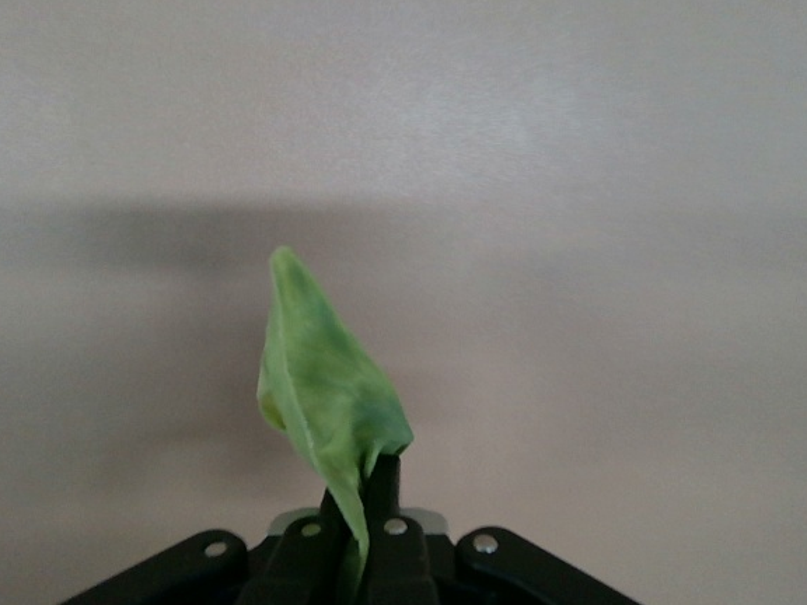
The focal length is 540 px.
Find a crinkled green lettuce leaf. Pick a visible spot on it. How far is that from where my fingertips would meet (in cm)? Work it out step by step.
Where the fingertips would meet: pixel (366, 482), depth ≈ 16.4 cm
Crinkled green lettuce leaf: pixel (322, 394), depth ≈ 14.3 cm
Forward = object depth - fingertip depth = 14.3 - 16.4 = -2.1 cm
Right of the fingertips ≈ -1.0 cm
Down from the fingertips ≈ -3.1 cm
Total distance = √(forward² + right² + down²) = √((-2.1)² + (-1.0)² + (-3.1)²) = 3.9 cm
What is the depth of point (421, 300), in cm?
25.7
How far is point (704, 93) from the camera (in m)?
0.248
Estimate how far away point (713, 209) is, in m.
0.259
